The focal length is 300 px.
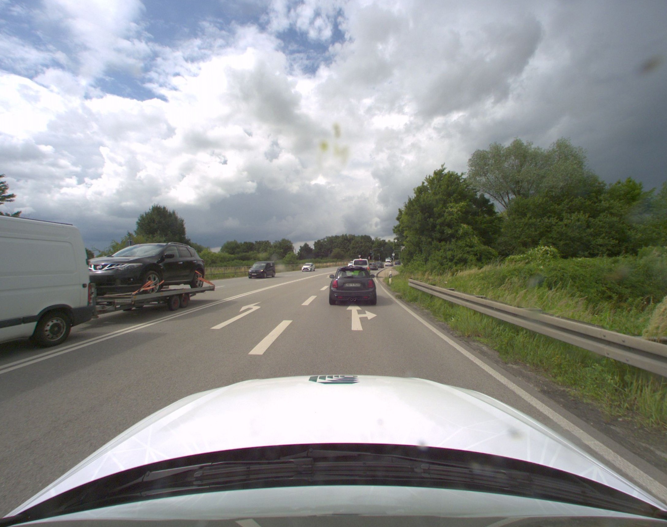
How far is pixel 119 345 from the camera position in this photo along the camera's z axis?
222 inches

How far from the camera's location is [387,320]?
7960mm

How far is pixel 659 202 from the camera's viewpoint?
26.4 m

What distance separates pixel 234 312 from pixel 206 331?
2672 mm

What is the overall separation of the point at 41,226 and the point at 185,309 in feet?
16.7

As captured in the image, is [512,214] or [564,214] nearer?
[564,214]

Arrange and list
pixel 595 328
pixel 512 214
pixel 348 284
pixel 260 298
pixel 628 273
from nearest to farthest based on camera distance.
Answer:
pixel 595 328 → pixel 348 284 → pixel 260 298 → pixel 628 273 → pixel 512 214

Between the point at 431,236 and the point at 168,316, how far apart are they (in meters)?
23.7

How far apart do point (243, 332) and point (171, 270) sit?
4.71m

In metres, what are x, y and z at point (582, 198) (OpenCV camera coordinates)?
(20.07, -5.18, 24.32)

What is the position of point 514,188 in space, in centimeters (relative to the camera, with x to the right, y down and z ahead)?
(1809, -741, 3008)

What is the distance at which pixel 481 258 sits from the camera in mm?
25528

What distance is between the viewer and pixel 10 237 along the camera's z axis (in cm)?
495

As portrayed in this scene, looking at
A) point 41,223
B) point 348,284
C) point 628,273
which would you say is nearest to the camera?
point 41,223

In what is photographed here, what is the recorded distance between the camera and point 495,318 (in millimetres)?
6062

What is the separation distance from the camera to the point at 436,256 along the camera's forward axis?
2529 centimetres

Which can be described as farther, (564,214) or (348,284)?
(564,214)

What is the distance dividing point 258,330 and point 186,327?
74.5 inches

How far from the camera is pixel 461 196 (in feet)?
89.8

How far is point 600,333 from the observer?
3395 mm

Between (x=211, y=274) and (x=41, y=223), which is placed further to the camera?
(x=211, y=274)

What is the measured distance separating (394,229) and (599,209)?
22.0 m

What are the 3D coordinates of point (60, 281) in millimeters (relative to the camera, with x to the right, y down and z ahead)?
(-5323, 344, 5719)
